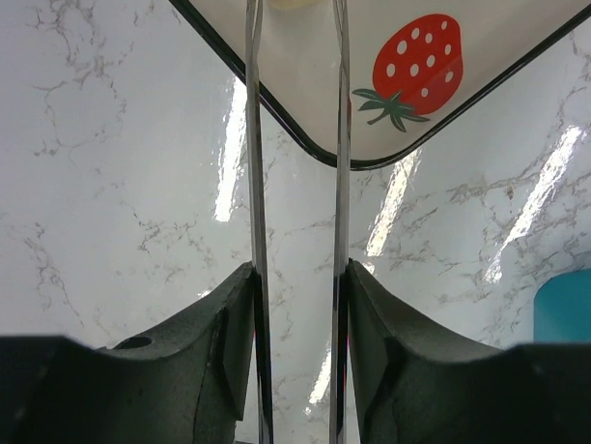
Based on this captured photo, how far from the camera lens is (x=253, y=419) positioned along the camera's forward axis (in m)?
0.342

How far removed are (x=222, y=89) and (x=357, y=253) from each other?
5.36 inches

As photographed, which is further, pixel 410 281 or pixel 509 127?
pixel 410 281

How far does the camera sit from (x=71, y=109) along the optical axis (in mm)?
222

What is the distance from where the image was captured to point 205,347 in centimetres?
7.2

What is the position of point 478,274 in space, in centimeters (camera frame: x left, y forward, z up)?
(-13.0, 26.5, -3.7)

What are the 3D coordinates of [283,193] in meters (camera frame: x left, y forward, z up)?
(0.008, 0.242, 0.018)

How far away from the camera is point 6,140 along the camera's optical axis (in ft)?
0.758

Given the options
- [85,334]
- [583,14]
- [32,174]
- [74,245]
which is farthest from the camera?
[85,334]

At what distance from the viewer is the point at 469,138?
0.728 feet

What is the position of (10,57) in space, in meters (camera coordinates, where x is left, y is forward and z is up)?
(0.157, 0.210, 0.090)

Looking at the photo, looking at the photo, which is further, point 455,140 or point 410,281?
point 410,281

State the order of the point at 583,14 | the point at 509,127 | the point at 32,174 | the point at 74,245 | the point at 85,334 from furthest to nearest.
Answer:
the point at 85,334, the point at 74,245, the point at 32,174, the point at 509,127, the point at 583,14

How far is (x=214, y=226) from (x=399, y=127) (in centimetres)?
13.2

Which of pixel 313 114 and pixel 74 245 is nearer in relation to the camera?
pixel 313 114

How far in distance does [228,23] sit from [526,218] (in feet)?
0.712

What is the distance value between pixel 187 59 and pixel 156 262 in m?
0.138

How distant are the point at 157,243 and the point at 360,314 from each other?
193mm

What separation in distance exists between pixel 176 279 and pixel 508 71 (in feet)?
0.796

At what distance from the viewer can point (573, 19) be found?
0.177 meters

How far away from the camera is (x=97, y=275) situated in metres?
0.275

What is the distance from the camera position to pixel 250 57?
0.197m

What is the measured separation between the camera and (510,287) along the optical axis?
0.884 ft
